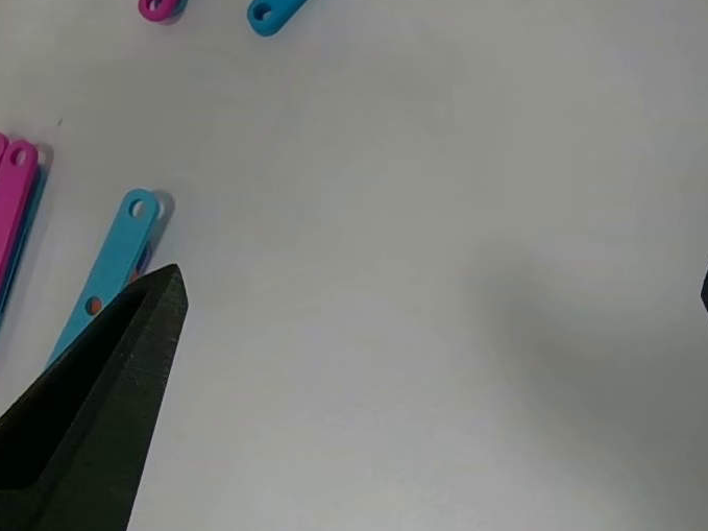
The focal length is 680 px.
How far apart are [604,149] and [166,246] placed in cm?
20.4

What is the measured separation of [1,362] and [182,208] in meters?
0.12

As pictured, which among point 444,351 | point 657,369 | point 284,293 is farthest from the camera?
point 284,293

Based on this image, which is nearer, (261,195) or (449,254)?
(449,254)

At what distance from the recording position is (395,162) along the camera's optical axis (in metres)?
0.30

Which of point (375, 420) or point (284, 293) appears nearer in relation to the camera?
point (375, 420)

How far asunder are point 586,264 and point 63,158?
27.0 centimetres

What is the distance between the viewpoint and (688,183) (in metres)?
0.26

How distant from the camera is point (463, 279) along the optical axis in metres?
0.28

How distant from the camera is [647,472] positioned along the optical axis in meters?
0.24

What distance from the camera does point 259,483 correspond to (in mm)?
287

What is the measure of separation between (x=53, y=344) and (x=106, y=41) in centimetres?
16.3

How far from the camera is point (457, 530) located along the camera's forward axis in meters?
0.26

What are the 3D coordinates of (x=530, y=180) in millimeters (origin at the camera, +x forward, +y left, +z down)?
(283, -74, -35)

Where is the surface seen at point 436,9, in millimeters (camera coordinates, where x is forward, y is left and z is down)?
(317, -38, -117)

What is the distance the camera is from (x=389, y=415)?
27.6cm

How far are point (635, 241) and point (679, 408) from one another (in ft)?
0.22

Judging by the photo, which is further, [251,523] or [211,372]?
[211,372]

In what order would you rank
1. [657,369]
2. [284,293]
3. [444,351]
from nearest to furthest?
1. [657,369]
2. [444,351]
3. [284,293]

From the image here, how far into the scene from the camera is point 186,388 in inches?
12.21

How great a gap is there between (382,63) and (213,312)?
139mm

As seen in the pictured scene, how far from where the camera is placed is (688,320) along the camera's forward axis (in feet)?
0.82

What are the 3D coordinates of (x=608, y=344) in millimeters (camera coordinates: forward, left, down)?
(256, -98, 31)
